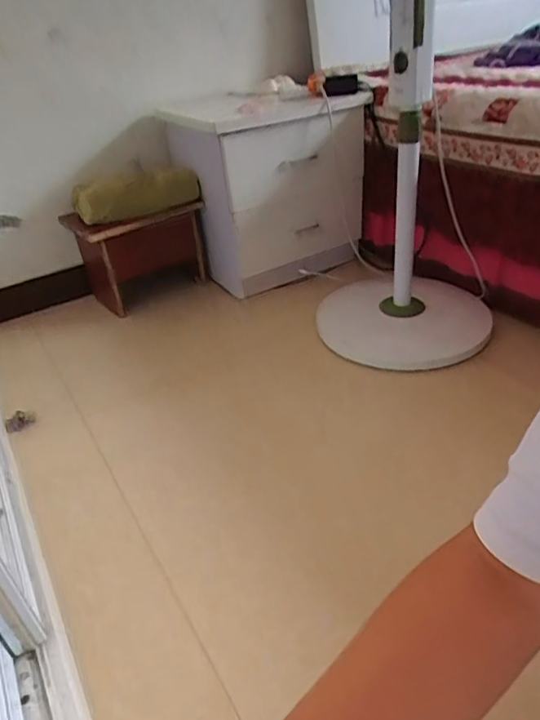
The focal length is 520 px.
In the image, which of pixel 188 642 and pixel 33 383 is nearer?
pixel 188 642

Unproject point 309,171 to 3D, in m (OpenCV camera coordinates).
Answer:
(0.105, -0.501, 1.376)

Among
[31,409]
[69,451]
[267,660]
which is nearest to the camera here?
[267,660]

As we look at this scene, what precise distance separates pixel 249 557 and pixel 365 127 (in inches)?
44.34

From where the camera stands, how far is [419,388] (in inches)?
45.34

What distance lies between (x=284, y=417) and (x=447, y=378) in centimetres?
37.2

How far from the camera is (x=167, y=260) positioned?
1.481m

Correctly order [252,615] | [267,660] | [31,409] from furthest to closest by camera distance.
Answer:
[31,409] → [252,615] → [267,660]

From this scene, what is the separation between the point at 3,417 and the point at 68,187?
722 millimetres

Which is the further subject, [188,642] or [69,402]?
[69,402]

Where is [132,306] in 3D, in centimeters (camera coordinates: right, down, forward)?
(-38.7, -15.0, 146.2)

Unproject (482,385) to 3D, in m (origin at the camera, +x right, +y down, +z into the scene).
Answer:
(0.456, 0.055, 1.115)

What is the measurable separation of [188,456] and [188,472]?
0.046m

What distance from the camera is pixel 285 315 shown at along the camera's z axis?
1.340 metres

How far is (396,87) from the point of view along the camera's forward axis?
99.0 centimetres

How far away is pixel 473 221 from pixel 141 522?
911mm

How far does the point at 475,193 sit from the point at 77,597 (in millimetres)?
1077

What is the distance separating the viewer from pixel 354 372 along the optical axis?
1204 mm

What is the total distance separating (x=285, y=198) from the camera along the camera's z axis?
1382 millimetres

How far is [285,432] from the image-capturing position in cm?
115.8

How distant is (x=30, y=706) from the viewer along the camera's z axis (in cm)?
55.2

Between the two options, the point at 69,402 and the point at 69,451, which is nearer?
the point at 69,451

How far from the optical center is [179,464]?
1.057 metres
